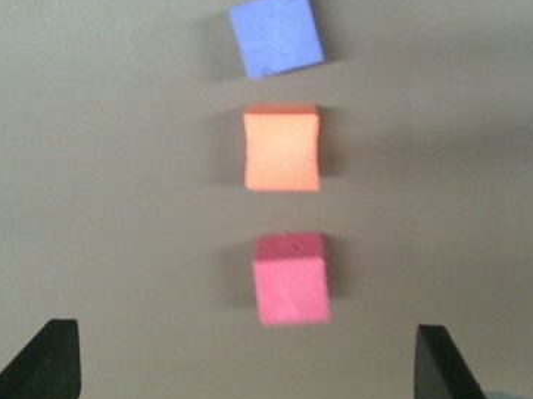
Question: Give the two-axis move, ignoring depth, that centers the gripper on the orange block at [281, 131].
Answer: 8 mm to the right / 43 mm up

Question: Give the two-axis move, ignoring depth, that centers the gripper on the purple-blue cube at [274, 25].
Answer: 2 mm to the right / 128 mm up

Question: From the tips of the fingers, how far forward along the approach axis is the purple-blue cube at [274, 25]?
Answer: ~296 mm

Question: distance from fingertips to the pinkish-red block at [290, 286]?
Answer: ~333 mm

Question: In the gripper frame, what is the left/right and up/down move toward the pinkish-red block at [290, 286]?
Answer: 15 mm to the right / 91 mm down

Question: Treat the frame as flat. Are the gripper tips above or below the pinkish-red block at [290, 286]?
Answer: below

